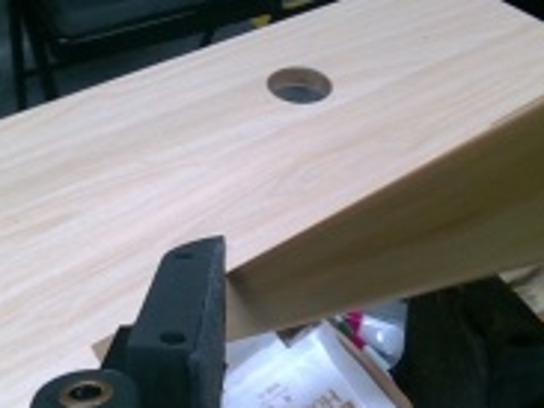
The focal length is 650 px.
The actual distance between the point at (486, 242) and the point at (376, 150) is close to 15.3 in.
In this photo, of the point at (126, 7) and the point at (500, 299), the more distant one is the point at (126, 7).
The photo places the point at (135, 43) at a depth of 41.0 in.
